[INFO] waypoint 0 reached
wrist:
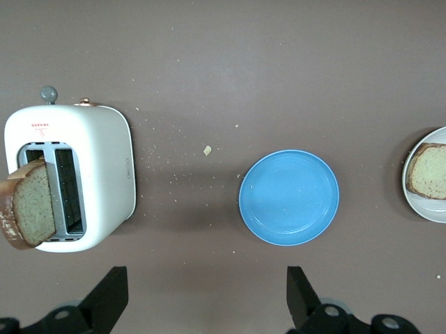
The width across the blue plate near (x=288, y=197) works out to 200 millimetres.
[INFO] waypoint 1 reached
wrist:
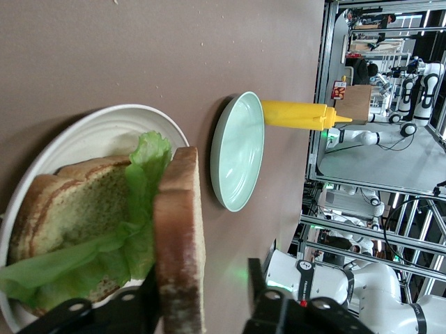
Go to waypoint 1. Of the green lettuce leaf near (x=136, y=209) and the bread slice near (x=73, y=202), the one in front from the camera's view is the bread slice.
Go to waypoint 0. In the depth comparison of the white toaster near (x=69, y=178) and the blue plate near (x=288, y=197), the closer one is the white toaster.
